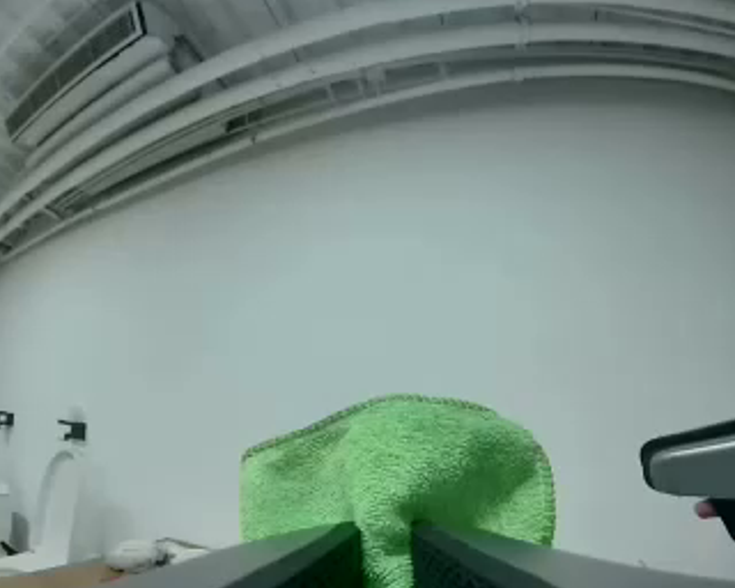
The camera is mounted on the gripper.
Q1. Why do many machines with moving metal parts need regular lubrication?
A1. Lubrication reduces friction and wear between the parts.

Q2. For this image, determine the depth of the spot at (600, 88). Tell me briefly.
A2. Estimated at 137.5 centimetres.

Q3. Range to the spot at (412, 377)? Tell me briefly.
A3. 113.2 centimetres or so.

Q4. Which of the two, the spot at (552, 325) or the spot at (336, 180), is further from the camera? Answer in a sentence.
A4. It's the spot at (336, 180).

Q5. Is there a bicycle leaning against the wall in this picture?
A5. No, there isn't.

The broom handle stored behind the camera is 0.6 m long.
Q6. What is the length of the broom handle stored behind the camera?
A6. 0.6 m

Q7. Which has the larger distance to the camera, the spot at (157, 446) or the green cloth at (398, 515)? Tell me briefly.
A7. Probably the spot at (157, 446).

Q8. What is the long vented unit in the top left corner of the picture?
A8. An air conditioning unit

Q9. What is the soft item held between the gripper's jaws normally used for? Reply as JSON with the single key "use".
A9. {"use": "wiping and cleaning surfaces"}

